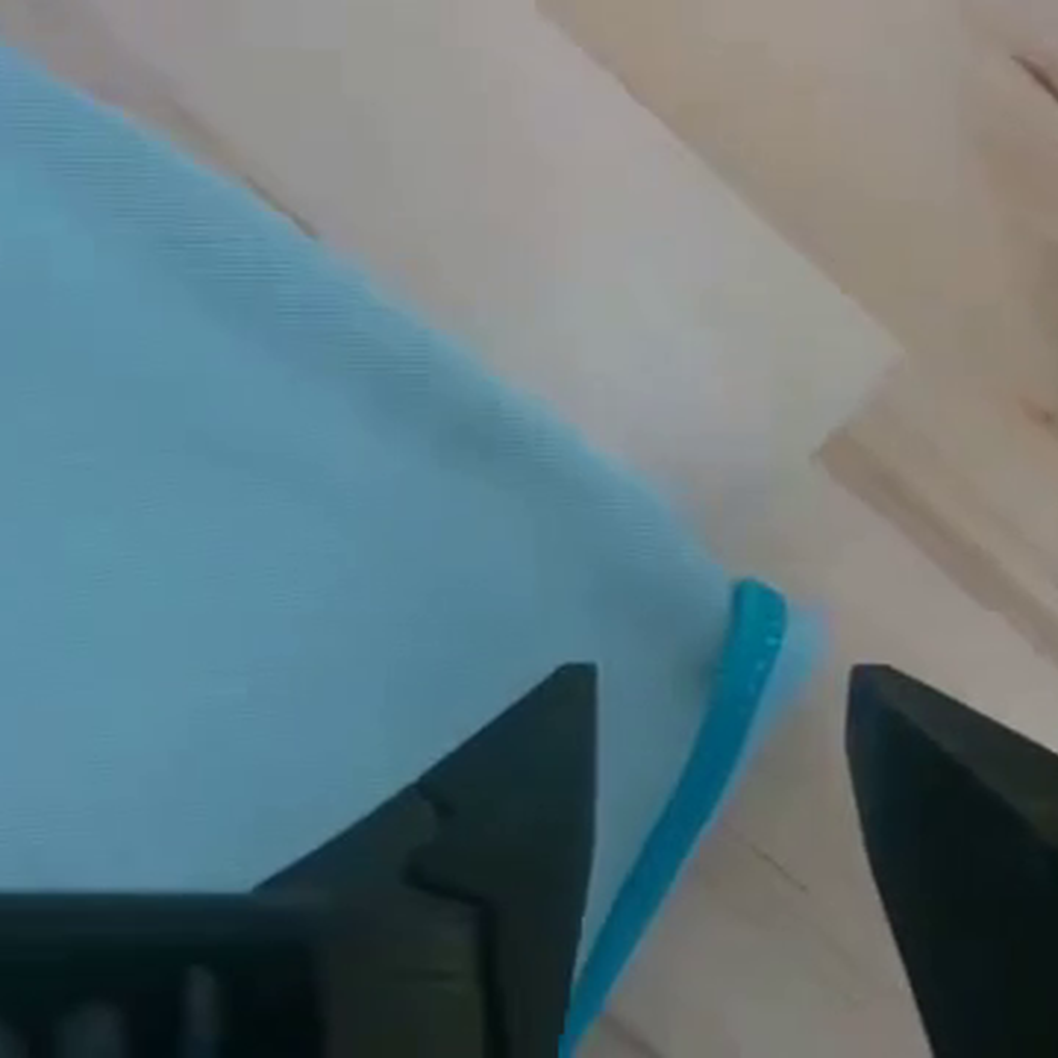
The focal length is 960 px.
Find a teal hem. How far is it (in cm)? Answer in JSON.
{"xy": [750, 653], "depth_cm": 12.9}
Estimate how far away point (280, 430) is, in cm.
12.7
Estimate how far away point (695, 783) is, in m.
0.130
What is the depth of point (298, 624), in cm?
12.7
